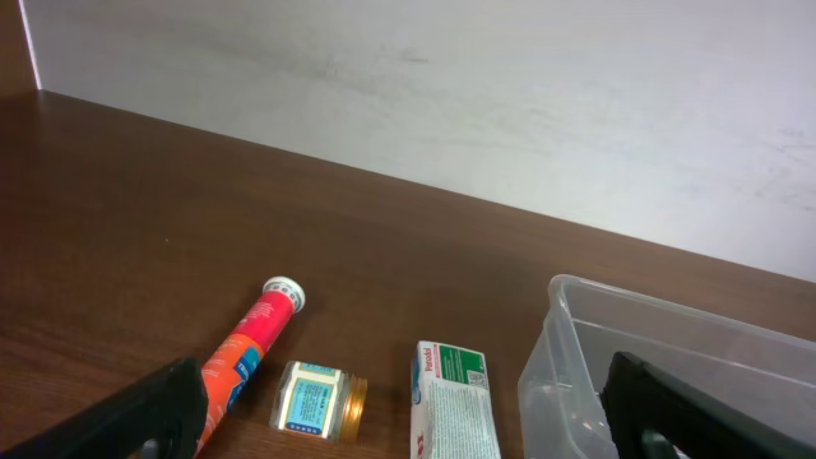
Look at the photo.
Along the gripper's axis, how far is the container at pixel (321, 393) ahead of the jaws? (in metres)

0.10

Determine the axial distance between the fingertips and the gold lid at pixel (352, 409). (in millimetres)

98

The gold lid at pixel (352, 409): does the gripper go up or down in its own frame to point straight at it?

down

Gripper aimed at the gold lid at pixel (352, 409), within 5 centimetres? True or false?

False.

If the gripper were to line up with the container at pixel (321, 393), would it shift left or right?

left

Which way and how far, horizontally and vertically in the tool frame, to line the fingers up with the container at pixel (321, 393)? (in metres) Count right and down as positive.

[-0.05, 0.12]

